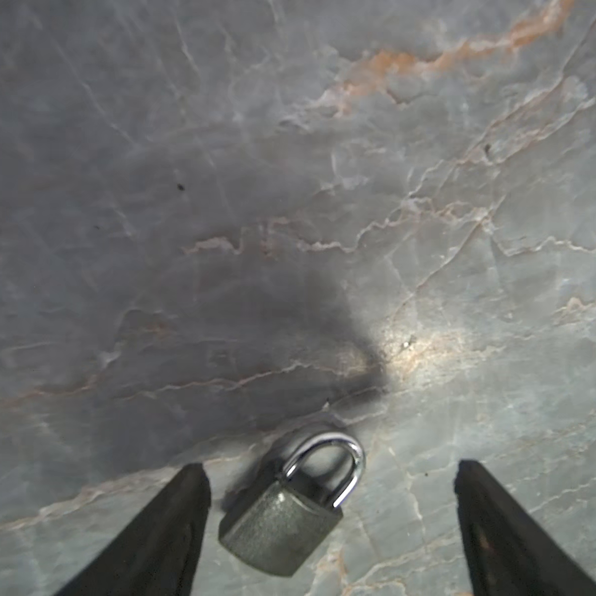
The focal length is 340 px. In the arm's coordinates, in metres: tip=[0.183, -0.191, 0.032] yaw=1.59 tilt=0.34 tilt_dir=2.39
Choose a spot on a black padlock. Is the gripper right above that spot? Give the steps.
Black padlock: pixel (285, 514)
Where the gripper would land: (307, 436)
Gap right in the image ≈ -0.009 m
Gap up in the image ≈ -0.021 m
Image right, in the arm's axes = (cos(yaw), sin(yaw)) = (cos(1.59), sin(1.59)) = (-0.019, 1.000)
Image up, in the arm's axes = (-sin(yaw), cos(yaw)) = (-1.000, -0.019)
Move = gap right × image right + gap up × image up = -0.009 × (-0.019, 1.000) + (-0.021) × (-1.000, -0.019) = (0.021, -0.009) m
Target = tip + move = (0.183, -0.191) + (0.021, -0.009) = (0.204, -0.200) m
Distance to move = √(0.021² + (-0.009)²) = 0.023 m
Lined up (within 0.02 m)? 0.023 ≥ 0.02, so no
